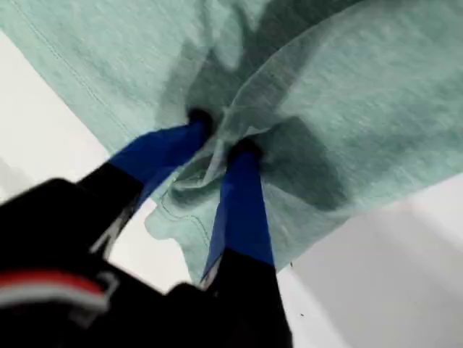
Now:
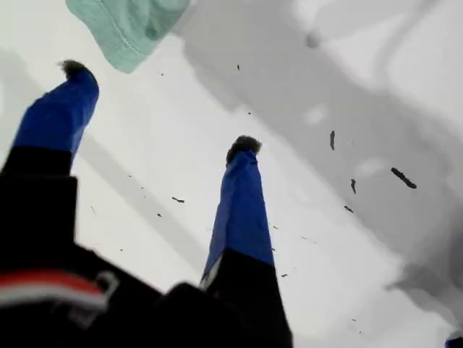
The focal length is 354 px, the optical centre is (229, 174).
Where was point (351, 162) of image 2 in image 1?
out of view
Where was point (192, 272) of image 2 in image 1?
out of view
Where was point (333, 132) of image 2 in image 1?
out of view
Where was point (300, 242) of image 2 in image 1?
out of view
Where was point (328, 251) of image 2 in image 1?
out of view
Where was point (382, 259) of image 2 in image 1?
out of view
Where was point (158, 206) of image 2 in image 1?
out of view
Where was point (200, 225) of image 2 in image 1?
out of view
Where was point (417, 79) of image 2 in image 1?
out of view
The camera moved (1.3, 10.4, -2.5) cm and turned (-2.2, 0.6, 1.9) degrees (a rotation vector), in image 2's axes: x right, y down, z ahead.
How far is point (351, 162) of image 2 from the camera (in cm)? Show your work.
In image 1: out of view, so can't triangulate
Depth by eye ≈ 17.7 cm
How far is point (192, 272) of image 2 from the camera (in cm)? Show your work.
In image 1: out of view, so can't triangulate
Depth by eye ≈ 30.2 cm
